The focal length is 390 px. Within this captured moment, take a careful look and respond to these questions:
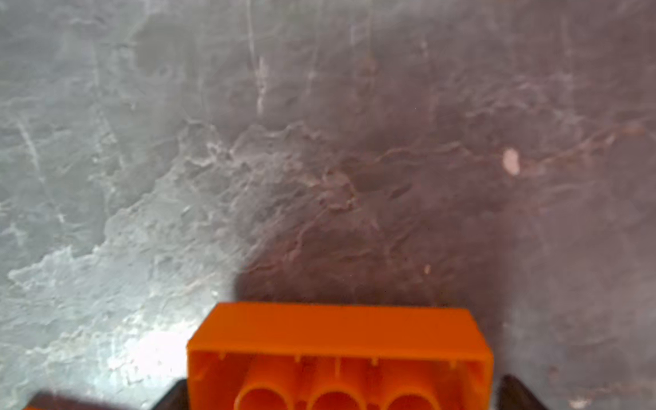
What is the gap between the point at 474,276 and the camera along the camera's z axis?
0.325 feet

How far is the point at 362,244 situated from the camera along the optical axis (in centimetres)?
10.0

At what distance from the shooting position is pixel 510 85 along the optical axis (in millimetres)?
88

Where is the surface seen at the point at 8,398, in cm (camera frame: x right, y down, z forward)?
(-9.3, 5.3, 11.9)

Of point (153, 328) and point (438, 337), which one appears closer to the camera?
point (438, 337)

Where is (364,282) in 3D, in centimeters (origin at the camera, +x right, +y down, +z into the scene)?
(1.0, 1.9, 10.2)

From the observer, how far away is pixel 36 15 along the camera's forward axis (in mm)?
94

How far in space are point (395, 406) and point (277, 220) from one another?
49 mm

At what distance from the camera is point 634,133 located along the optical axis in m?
0.088

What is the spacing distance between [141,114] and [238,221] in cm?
3.5

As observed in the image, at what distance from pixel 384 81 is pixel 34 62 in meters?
0.087

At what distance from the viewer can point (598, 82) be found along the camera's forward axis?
8.7 cm

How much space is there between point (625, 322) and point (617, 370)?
0.042ft

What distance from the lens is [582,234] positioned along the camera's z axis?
9.5 centimetres

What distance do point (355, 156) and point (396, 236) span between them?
0.072ft

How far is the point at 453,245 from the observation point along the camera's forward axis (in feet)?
0.321

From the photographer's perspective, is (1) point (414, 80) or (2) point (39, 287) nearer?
(1) point (414, 80)

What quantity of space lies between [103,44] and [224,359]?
76mm

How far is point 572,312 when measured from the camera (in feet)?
0.325

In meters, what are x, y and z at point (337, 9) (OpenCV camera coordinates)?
(0.002, -0.043, 0.088)

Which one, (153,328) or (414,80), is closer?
(414,80)
